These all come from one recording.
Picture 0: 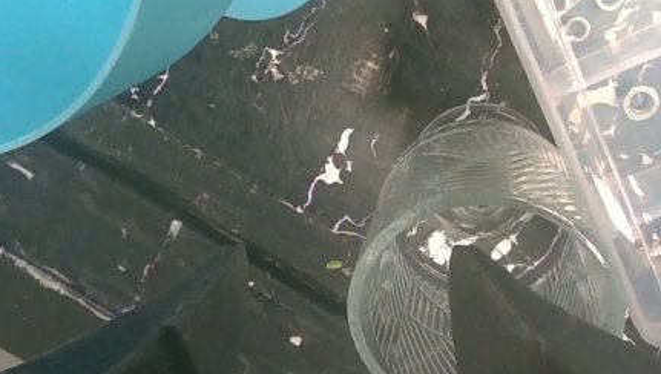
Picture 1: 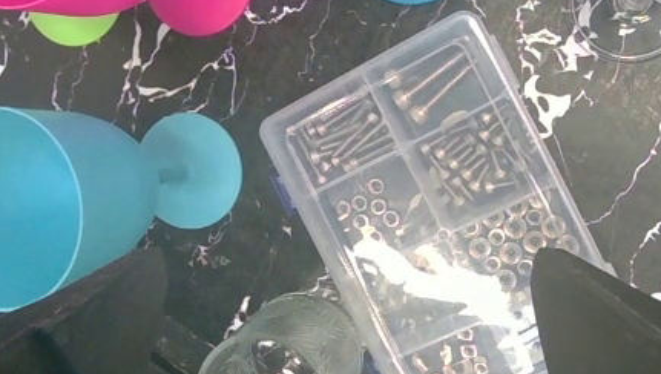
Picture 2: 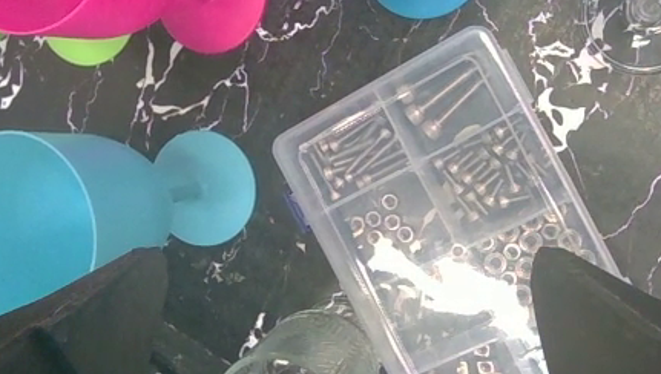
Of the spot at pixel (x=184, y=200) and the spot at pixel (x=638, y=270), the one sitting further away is the spot at pixel (x=184, y=200).
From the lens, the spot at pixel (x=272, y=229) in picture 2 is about 424 mm away.
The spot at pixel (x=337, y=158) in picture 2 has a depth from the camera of 364 mm.
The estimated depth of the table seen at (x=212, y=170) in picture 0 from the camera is 296 mm.
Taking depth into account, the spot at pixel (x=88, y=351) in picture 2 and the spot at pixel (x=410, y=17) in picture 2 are 313 mm apart.
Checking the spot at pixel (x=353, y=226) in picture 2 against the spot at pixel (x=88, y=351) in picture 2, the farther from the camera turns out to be the spot at pixel (x=353, y=226) in picture 2.
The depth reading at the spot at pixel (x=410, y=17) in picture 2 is 382 mm.
